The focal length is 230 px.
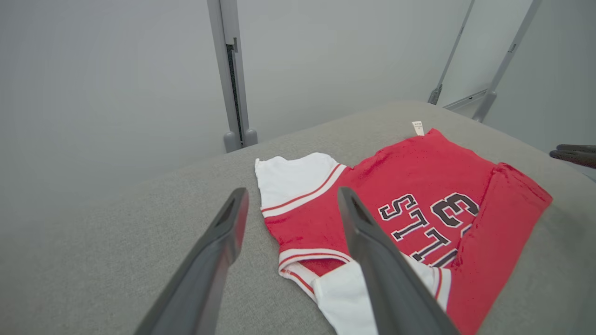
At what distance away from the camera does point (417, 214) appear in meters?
0.31

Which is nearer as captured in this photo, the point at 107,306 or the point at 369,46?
the point at 107,306

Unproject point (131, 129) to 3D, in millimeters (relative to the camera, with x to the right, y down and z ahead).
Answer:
(-419, -124, 562)

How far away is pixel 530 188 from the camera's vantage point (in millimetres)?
354

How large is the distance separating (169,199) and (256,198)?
0.13 metres

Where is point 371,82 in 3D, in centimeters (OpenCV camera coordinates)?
(28.5, -36.9, 86.7)

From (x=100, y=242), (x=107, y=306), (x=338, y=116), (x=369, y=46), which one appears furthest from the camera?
(x=338, y=116)

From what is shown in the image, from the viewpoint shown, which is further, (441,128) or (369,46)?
(369,46)

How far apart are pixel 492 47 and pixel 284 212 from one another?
56.26 inches

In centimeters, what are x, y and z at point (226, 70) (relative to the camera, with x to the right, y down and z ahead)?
(-19.1, -29.2, 60.6)

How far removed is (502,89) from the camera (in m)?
0.97

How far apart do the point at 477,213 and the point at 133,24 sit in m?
0.72

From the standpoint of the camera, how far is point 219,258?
0.242 ft

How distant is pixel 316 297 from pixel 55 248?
33.2 cm

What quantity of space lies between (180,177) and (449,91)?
133.3 cm

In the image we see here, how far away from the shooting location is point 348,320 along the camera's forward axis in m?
0.21

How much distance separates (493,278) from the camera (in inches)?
9.72

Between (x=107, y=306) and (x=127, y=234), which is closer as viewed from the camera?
(x=107, y=306)

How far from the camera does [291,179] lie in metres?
0.35

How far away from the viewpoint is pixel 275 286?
0.24 metres

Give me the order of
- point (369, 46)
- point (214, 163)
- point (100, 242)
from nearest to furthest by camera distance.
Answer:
1. point (100, 242)
2. point (214, 163)
3. point (369, 46)

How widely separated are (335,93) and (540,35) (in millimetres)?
840

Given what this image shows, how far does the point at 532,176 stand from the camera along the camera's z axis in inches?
15.97
